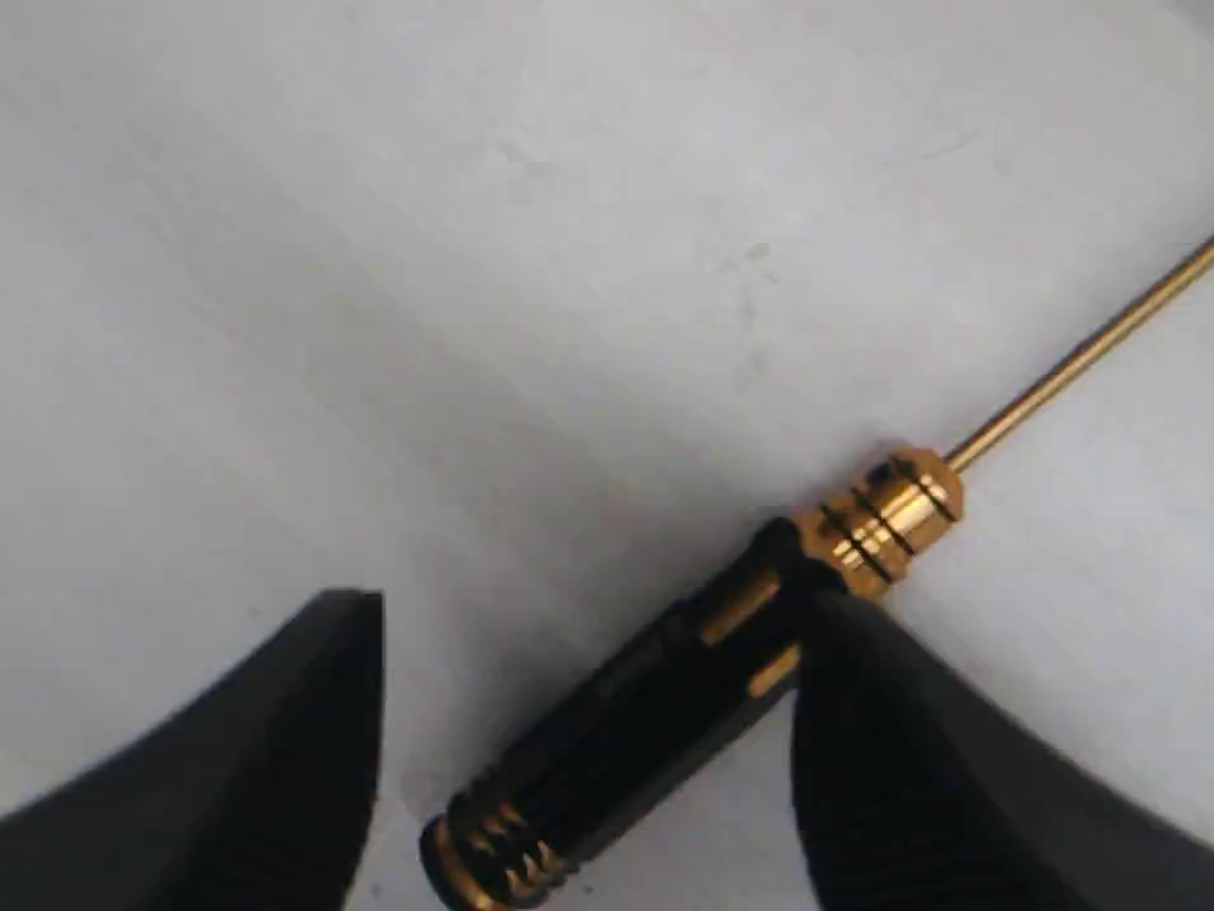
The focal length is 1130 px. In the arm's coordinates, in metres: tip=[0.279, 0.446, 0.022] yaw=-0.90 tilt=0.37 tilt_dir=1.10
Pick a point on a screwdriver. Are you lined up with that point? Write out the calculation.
Screwdriver: pixel (699, 675)
Where the gripper would land: (628, 607)
Offset right in the image ~ 0.011 m
Offset up in the image ~ -0.006 m
Image right, in the arm's axes = (cos(yaw), sin(yaw)) = (cos(-0.90), sin(-0.90)) = (0.622, -0.783)
Image up, in the arm's axes = (-sin(yaw), cos(yaw)) = (0.783, 0.622)
Move = offset right * image right + offset up * image up = 0.011 * (0.622, -0.783) + (-0.006) * (0.783, 0.622) = (0.002, -0.012) m
Goal = tip + move = (0.279, 0.446) + (0.002, -0.012) = (0.281, 0.434) m
Length of the move = sqrt(0.002**2 + (-0.012)**2) = 0.012 m
Lined up (within 0.02 m)? 0.012 < 0.02, so yes
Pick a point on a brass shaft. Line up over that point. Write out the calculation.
Brass shaft: pixel (992, 434)
Where the gripper would land: (628, 607)
Offset right in the image ~ 0.047 m
Offset up in the image ~ 0.025 m
Image right, in the arm's axes = (cos(yaw), sin(yaw)) = (cos(-0.90), sin(-0.90)) = (0.622, -0.783)
Image up, in the arm's axes = (-sin(yaw), cos(yaw)) = (0.783, 0.622)
Move = offset right * image right + offset up * image up = 0.047 * (0.622, -0.783) + 0.025 * (0.783, 0.622) = (0.049, -0.021) m
Goal = tip + move = (0.279, 0.446) + (0.049, -0.021) = (0.328, 0.425) m
Length of the move = sqrt(0.049**2 + (-0.021)**2) = 0.053 m
Already lined up (within 0.02 m)? 0.053 >= 0.02, so no
